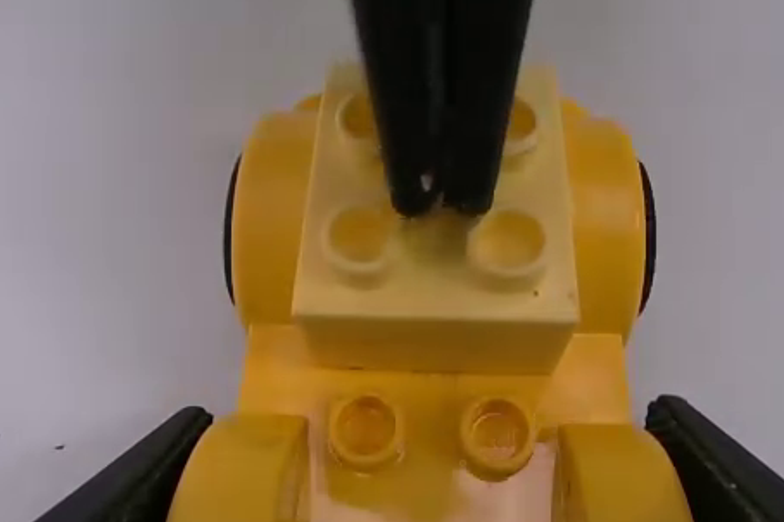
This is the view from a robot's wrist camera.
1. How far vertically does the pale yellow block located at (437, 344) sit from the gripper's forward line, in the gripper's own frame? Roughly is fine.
1 inch up
